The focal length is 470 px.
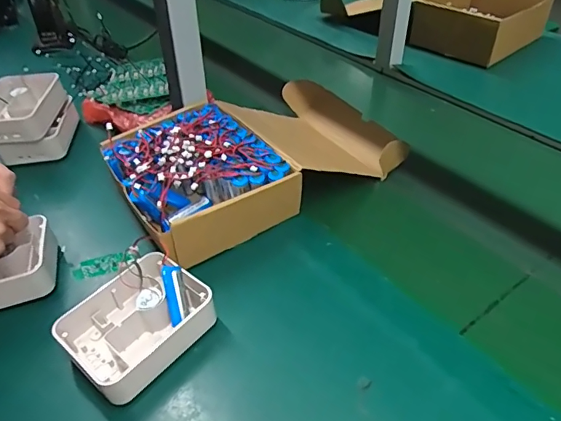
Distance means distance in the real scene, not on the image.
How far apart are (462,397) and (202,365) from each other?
239 millimetres

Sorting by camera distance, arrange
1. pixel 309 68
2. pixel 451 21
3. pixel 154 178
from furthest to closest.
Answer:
pixel 309 68, pixel 451 21, pixel 154 178

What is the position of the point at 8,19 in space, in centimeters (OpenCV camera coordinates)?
(-66.2, -46.5, 114.0)

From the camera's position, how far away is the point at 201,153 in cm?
56.5

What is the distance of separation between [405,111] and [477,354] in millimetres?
532

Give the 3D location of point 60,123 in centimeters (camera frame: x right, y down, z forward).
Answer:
(-33.3, -13.2, 70.9)

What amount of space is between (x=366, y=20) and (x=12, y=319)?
3.198 ft

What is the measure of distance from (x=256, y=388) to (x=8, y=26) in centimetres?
113.5

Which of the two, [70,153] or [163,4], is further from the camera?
[70,153]

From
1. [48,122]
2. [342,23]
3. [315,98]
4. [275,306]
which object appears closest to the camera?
[275,306]

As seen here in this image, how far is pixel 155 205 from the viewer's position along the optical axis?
0.550 meters

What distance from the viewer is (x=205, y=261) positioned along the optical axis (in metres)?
0.536

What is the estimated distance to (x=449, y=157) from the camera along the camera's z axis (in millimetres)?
798

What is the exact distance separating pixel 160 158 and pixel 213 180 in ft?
0.221

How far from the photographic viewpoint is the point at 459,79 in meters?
0.902

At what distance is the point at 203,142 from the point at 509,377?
414 millimetres

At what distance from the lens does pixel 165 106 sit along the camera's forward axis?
2.328 feet

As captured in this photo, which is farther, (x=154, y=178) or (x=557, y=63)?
(x=557, y=63)

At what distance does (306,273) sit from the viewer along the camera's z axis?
1.688 feet

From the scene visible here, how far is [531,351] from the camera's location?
44.7 centimetres

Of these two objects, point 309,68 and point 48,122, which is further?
point 309,68

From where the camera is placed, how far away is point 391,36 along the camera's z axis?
86.4cm

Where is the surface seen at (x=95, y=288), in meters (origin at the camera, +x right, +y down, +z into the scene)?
(-0.185, 0.078, 0.469)
